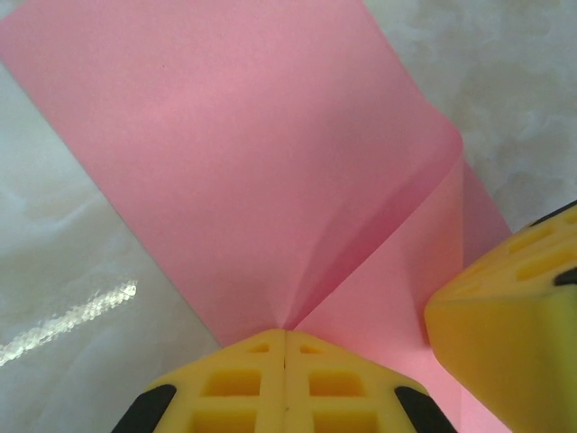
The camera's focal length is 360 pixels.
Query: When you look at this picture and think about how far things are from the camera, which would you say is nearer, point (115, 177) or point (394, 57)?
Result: It looks like point (115, 177) is nearer.
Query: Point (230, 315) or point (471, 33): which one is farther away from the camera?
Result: Point (471, 33) is deeper.
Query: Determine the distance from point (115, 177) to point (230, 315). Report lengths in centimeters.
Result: Around 4.6 centimetres, point to point.
